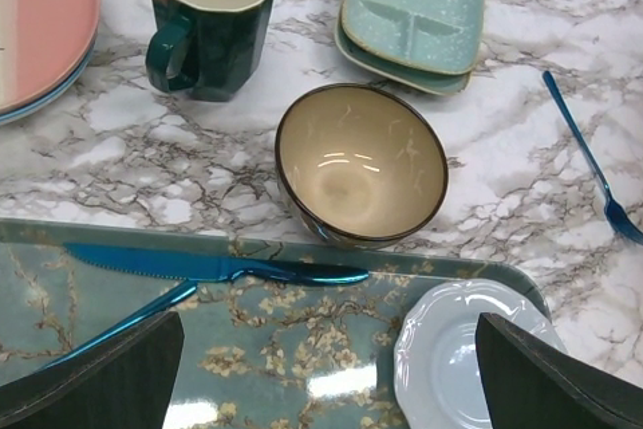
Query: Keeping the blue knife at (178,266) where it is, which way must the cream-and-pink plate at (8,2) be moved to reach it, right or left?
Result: Right
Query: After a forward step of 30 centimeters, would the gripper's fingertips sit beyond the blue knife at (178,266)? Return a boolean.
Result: True
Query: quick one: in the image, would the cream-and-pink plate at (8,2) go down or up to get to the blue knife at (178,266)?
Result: Down
